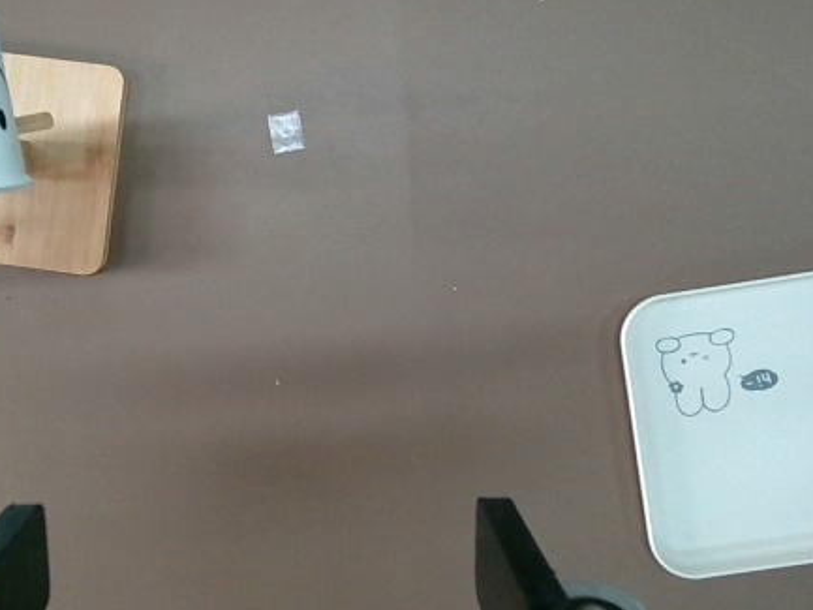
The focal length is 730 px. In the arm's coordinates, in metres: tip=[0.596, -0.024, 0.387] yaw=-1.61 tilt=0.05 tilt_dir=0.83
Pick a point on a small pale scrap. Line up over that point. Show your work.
Small pale scrap: pixel (284, 132)
Spot straight below the gripper: (321, 297)
Error right in the picture ≈ -0.025 m
Error up in the picture ≈ 0.125 m
Picture right, in the arm's axes = (cos(yaw), sin(yaw)) = (cos(-1.61), sin(-1.61)) = (-0.039, -0.999)
Picture up, in the arm's axes = (-sin(yaw), cos(yaw)) = (0.999, -0.039)
Move = error right * picture right + error up * picture up = -0.025 * (-0.039, -0.999) + 0.125 * (0.999, -0.039) = (0.126, 0.020) m
Target = tip + move = (0.596, -0.024) + (0.126, 0.020) = (0.722, -0.004) m
Distance to move = sqrt(0.126^2 + 0.020^2) = 0.128 m
Lined up before moving (within 0.02 m)? 0.128 >= 0.02, so no
